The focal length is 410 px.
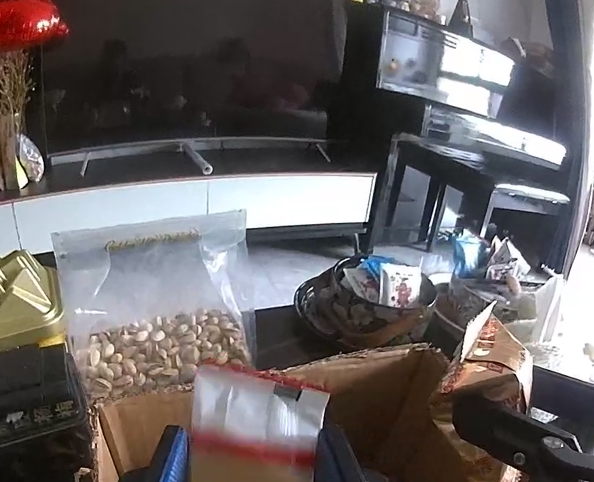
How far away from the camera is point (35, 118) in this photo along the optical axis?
119.0cm

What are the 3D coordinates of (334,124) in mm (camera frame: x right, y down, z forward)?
(171, -522, 1758)

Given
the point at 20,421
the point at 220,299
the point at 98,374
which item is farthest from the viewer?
the point at 220,299

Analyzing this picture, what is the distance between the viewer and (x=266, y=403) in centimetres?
11.6

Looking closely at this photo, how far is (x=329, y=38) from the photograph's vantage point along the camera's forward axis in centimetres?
156.7

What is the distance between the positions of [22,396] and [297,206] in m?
1.278

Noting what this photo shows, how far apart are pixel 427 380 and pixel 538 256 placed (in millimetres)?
2190

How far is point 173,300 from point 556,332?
468 mm

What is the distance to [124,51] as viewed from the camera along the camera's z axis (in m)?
1.266

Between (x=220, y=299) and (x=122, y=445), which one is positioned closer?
(x=122, y=445)

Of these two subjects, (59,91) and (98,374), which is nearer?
(98,374)

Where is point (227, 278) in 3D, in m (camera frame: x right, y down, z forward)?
(-0.078, 0.041, 0.447)

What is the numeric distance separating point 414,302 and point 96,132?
1.311m

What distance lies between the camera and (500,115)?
1.956 meters

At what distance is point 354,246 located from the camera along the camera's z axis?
1725 millimetres

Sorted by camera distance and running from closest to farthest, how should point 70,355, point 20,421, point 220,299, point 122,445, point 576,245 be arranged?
point 122,445 → point 20,421 → point 70,355 → point 220,299 → point 576,245

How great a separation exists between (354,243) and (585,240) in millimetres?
2623

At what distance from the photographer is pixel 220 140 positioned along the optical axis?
157.3cm

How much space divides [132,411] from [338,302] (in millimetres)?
357

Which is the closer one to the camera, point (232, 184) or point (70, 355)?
point (70, 355)

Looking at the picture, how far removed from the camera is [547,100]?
2.016 meters

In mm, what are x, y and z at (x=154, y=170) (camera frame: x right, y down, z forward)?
(-473, -256, 1316)

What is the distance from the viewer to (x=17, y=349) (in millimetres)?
308
